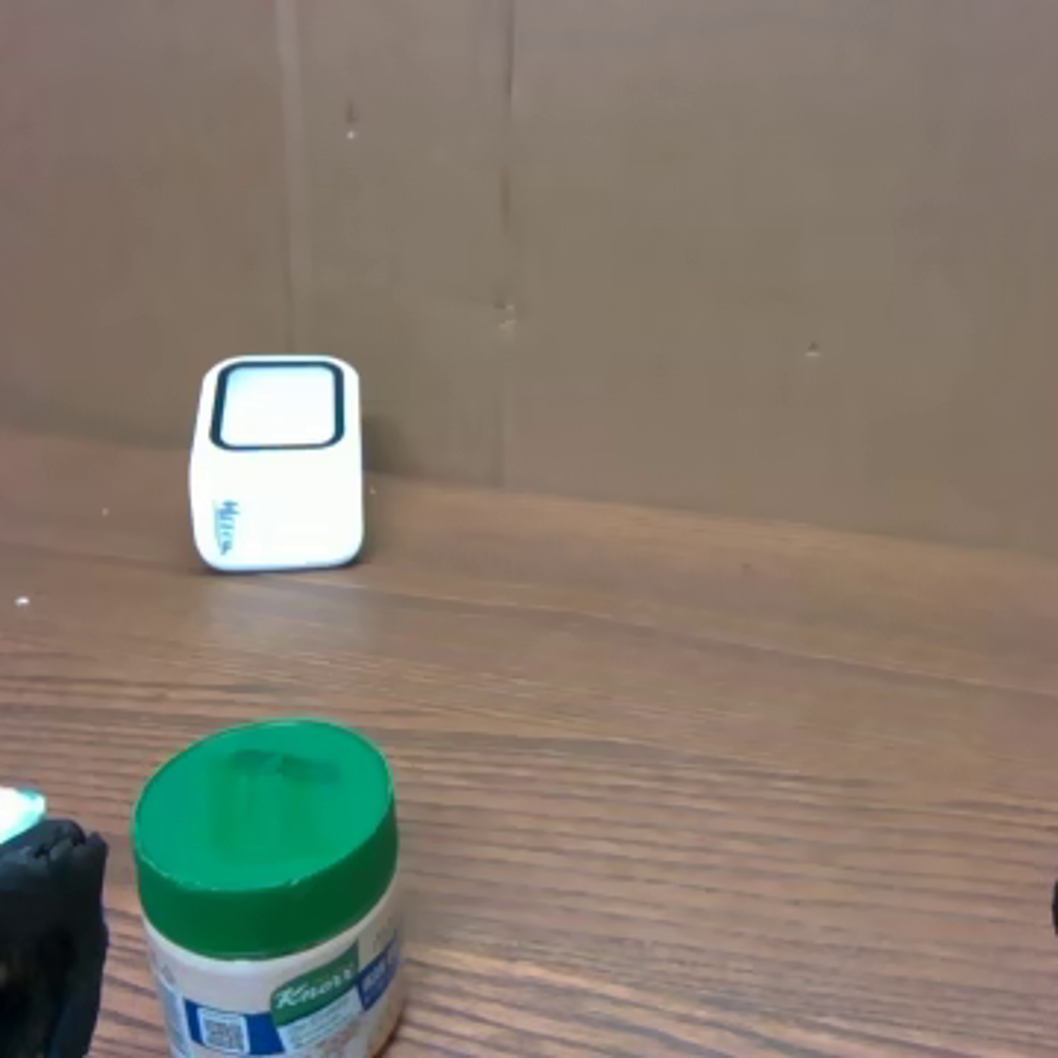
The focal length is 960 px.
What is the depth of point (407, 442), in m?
0.66
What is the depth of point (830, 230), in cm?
55.7
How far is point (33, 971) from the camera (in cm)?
8.4
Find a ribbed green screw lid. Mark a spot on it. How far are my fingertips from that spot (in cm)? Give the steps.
Where the fingertips would meet: at (600, 875), depth ≈ 9.5 cm
Ribbed green screw lid: at (268, 806), depth ≈ 24.7 cm
Ahead = object depth − fingertip depth = 24.7 − 9.5 = 15.2 cm
Right of the fingertips ≈ -8.6 cm
Down from the fingertips ≈ 3.8 cm
Total distance = √(ahead² + right² + down²) = √(15.2² + (-8.6)² + 3.8²) = 17.9 cm
